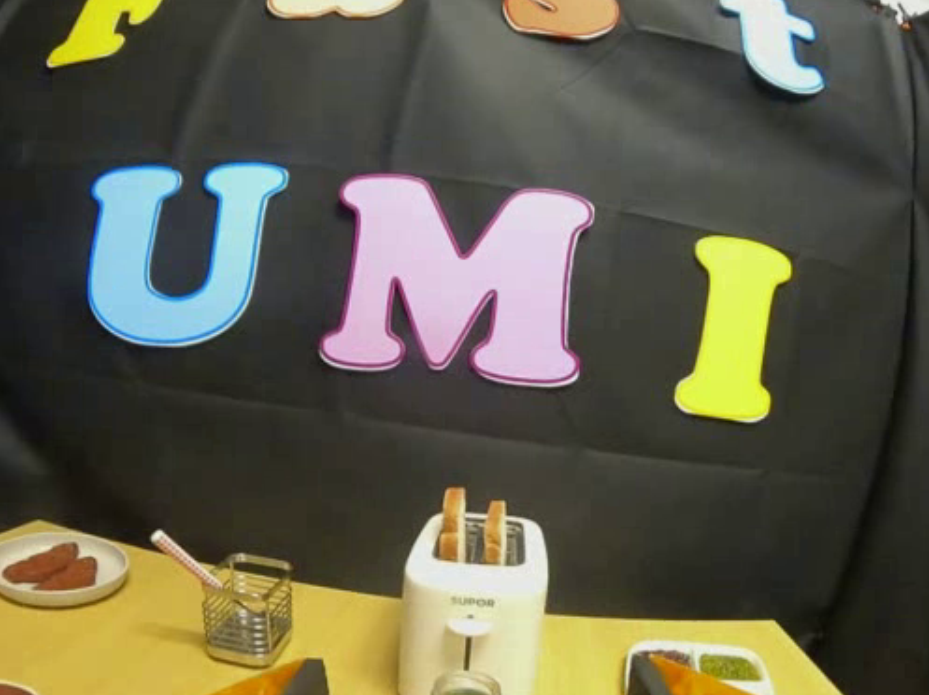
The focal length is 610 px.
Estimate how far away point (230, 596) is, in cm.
52.2
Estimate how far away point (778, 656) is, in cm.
63.0
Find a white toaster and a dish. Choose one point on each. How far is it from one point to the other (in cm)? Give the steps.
White toaster: at (475, 602), depth ≈ 47.3 cm
Dish: at (27, 546), depth ≈ 65.5 cm
Gap in the image plane ≈ 62.7 cm
Depth gap = 65.5 − 47.3 = 18.2 cm
Straight-line distance = √(gap in the image plane² + depth gap²) = √(62.7² + 18.2²) = 65.3 cm
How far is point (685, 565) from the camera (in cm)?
86.0
